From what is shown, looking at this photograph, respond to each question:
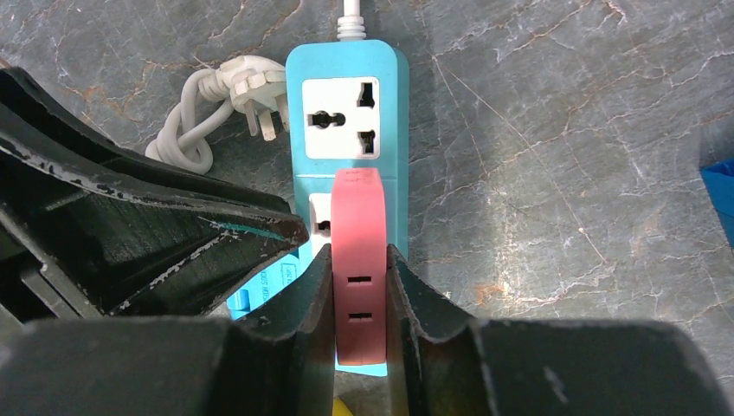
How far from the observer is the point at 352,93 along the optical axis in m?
0.155

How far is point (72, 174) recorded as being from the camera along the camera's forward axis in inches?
4.25

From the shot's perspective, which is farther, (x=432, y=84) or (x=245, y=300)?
(x=245, y=300)

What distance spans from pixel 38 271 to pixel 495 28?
0.191 metres

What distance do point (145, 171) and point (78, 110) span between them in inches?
4.98

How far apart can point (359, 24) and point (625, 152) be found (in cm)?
13.0

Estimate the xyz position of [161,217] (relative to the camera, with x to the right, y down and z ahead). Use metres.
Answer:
(-0.073, 0.003, 0.133)

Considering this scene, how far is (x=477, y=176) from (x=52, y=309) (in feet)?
0.568

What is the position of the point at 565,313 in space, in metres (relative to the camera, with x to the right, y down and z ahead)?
(0.102, 0.053, 0.189)

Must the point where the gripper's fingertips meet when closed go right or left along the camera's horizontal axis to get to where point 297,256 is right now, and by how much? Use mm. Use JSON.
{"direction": "left", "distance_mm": 34}

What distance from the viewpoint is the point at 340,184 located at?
0.399 ft

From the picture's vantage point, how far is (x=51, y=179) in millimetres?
110

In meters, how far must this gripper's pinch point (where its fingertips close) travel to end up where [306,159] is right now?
0.049

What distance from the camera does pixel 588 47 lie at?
0.515 ft

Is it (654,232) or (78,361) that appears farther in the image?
(654,232)

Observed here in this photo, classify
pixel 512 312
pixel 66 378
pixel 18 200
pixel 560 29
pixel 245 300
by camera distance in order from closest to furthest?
pixel 66 378, pixel 18 200, pixel 560 29, pixel 512 312, pixel 245 300

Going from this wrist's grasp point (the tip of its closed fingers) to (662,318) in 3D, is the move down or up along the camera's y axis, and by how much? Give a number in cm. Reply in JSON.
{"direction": "down", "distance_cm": 3.6}

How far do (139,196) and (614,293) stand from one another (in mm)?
209

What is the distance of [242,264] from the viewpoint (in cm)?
15.7

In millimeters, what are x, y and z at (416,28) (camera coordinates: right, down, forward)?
(24, -83, 171)

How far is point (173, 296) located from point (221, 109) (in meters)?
0.097

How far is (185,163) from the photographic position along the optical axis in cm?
19.0

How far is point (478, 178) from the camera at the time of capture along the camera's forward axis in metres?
0.182

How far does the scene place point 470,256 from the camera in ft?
0.634

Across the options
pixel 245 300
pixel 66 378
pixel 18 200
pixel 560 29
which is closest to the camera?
pixel 66 378

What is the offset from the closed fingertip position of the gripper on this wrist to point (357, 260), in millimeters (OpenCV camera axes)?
(-1, -2, -38)

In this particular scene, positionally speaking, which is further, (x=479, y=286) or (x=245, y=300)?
(x=245, y=300)
